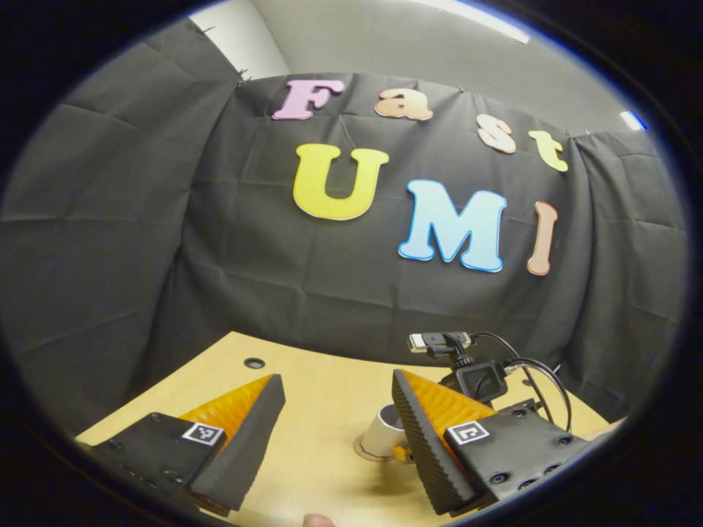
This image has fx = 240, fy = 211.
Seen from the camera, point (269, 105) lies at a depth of eight hundred seventy-one millimetres.
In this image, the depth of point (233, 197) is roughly eight hundred fifty-eight millimetres.
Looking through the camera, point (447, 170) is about eight hundred thirty-nine millimetres away.
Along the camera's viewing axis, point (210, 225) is eight hundred fifty-seven millimetres out.
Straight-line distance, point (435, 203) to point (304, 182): five hundred ten millimetres.
